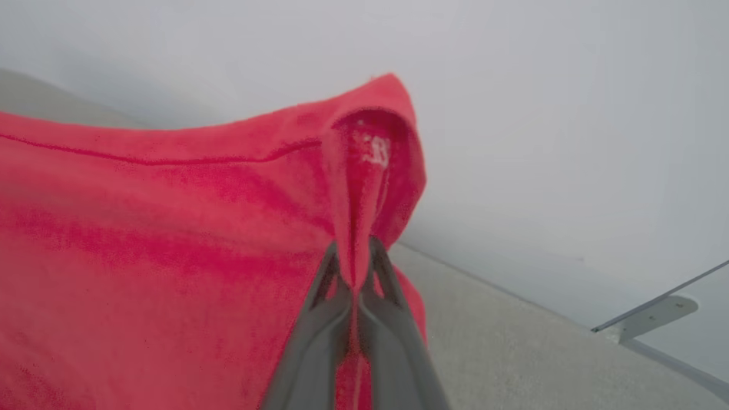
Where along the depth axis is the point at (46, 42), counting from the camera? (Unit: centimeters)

54.6

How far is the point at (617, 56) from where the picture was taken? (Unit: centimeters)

30.8

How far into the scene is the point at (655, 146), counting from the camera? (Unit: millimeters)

360

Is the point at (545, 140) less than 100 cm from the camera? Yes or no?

yes

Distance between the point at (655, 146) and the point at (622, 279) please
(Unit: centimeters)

22.9

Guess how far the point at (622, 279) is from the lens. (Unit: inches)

20.4

